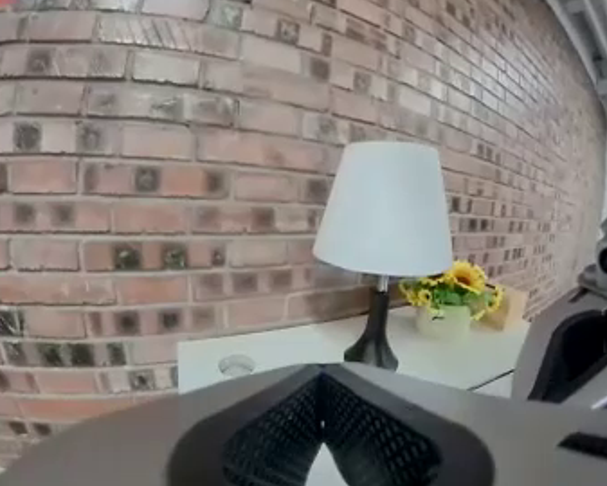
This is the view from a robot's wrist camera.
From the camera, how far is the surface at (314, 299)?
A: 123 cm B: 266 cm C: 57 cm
C
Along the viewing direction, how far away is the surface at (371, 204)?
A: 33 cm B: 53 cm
A
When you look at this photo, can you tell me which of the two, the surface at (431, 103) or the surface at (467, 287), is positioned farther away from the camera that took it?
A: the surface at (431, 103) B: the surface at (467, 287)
A
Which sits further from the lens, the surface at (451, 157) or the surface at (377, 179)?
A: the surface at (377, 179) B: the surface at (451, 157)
B
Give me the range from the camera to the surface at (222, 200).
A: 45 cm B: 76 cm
A
